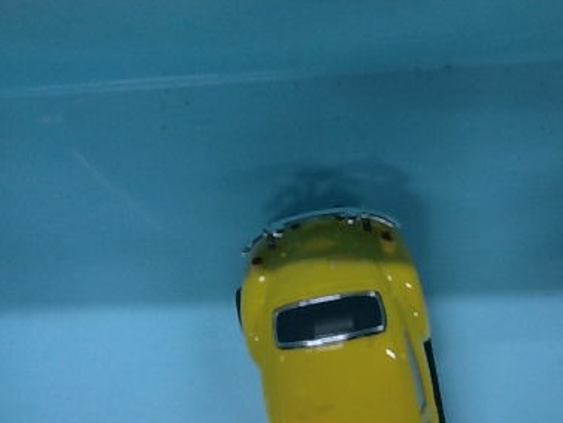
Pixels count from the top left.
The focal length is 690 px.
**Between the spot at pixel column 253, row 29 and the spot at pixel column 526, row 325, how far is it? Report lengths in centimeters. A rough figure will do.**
11 centimeters.

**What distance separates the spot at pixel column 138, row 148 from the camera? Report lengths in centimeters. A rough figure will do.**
20 centimeters.

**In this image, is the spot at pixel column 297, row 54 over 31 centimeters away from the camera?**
No.

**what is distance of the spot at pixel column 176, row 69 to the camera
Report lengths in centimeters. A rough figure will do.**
18 centimeters.

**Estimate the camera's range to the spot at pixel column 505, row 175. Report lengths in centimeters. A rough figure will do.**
18 centimeters.

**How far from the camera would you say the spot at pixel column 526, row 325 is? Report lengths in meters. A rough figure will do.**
0.19 meters.

